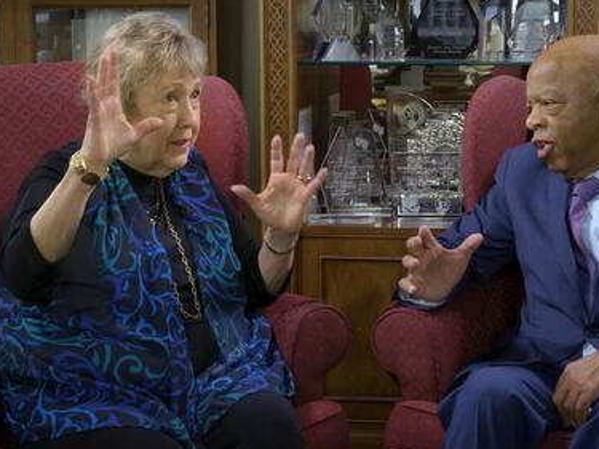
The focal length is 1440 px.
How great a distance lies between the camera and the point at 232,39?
413 cm

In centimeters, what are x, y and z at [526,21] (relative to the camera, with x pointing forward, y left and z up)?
(362, -57, 51)

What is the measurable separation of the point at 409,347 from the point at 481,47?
1.20 metres

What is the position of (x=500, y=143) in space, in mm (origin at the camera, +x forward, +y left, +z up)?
(3002, -421, 171)

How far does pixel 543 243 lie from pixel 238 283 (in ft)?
1.94

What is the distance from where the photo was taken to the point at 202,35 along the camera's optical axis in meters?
3.68

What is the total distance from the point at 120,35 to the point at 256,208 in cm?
39

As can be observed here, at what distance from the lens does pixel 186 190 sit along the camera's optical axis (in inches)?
107

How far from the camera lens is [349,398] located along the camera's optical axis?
12.0 ft

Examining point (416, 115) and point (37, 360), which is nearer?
point (37, 360)

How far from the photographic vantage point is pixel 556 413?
2.58 meters

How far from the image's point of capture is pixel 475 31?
365 cm

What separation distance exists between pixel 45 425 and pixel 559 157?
1064 millimetres

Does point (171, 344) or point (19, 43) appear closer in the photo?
point (171, 344)

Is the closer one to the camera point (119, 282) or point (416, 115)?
point (119, 282)

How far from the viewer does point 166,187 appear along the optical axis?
2.72m

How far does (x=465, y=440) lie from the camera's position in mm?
2508

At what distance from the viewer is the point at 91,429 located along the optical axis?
7.85 feet

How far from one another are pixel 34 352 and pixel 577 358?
99cm

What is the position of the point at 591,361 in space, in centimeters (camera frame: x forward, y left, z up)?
(252, -52, -24)

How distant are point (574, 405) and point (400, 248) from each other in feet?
3.54
